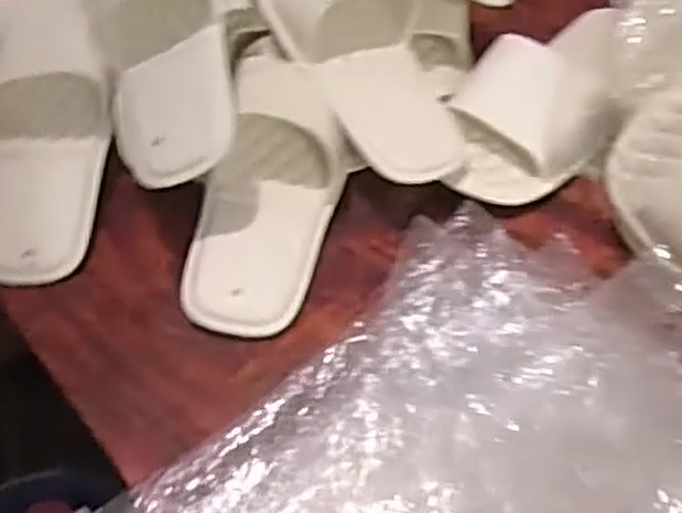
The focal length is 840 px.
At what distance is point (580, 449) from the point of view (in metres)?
0.49

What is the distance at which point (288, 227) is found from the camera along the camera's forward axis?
0.60 m

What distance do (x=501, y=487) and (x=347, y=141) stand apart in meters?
0.26

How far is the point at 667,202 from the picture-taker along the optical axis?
0.54 metres

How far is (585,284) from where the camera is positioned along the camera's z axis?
1.749 feet

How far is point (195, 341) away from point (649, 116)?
339 millimetres

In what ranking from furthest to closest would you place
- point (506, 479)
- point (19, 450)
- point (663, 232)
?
point (19, 450) > point (663, 232) > point (506, 479)

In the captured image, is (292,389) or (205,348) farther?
(205,348)

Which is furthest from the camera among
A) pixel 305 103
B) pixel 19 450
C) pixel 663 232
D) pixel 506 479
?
pixel 19 450

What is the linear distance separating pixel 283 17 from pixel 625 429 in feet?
1.21

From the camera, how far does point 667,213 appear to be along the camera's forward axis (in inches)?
21.39

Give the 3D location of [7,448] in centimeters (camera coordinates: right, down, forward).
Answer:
(-52.1, 29.9, 131.5)

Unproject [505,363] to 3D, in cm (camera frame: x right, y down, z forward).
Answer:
(9.9, 6.4, 51.5)

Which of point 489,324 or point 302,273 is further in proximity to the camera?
point 302,273

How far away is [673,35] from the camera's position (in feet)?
1.99

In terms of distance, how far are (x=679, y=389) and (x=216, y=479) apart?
27.3cm

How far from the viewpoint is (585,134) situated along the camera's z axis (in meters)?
0.61

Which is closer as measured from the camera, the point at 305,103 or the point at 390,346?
the point at 390,346

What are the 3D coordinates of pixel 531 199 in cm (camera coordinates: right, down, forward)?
(13.7, -4.1, 61.0)

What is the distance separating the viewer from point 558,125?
0.62 meters

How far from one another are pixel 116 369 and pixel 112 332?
0.03 m

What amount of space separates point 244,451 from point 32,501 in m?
0.60

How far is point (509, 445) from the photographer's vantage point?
1.620ft
